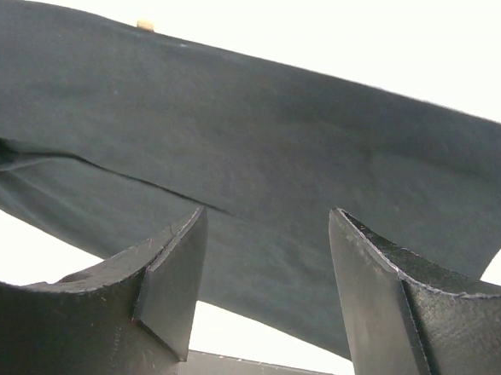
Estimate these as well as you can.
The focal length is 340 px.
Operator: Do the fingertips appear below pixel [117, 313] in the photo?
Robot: no
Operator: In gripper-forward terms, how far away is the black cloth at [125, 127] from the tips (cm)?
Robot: 9.6 cm
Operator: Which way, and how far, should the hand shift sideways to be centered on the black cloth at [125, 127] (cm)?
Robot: left: 10.1 cm
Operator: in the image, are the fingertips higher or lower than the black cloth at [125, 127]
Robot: lower
